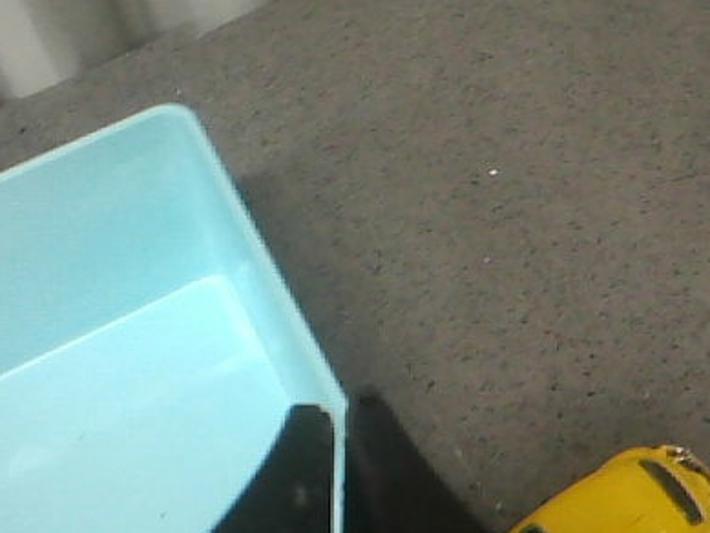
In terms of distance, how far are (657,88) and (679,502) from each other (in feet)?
0.770

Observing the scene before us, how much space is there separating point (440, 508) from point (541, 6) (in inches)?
18.48

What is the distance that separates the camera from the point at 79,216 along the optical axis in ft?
1.143

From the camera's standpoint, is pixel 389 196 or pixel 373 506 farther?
pixel 389 196

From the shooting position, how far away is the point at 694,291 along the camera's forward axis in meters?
0.392

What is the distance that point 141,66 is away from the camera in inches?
20.37

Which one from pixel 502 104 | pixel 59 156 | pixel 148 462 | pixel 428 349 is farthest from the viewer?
pixel 502 104

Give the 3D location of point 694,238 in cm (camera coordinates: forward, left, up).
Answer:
(40.9, -15.2, 1.3)

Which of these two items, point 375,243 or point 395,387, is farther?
point 375,243

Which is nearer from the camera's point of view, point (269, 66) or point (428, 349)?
point (428, 349)

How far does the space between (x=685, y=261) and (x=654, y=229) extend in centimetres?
2.1

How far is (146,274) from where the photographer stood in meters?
0.389

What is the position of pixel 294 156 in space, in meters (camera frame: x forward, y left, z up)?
(0.464, 0.031, 0.057)

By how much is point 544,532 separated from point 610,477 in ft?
0.104

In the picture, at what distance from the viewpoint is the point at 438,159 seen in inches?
17.82

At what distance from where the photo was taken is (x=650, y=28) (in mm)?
491

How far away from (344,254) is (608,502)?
17.0 cm

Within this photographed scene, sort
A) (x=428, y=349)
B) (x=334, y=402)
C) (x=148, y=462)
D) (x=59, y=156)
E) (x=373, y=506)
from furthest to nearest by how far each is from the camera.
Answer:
(x=428, y=349), (x=148, y=462), (x=59, y=156), (x=334, y=402), (x=373, y=506)

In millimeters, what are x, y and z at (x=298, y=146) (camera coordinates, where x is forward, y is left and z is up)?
(468, 30, 62)

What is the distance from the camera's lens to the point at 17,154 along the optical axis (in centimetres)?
48.0

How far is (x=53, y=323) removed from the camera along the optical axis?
38.5 centimetres

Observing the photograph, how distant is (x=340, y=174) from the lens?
1.488 ft

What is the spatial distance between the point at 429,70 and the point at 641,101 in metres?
0.111
